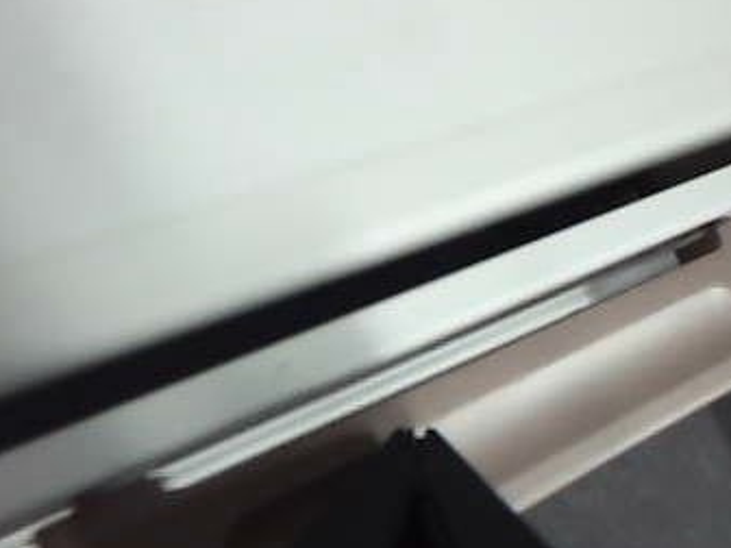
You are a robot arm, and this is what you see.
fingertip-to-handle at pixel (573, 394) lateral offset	right 2.3 cm
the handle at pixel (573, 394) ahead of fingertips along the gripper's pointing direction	2.7 cm
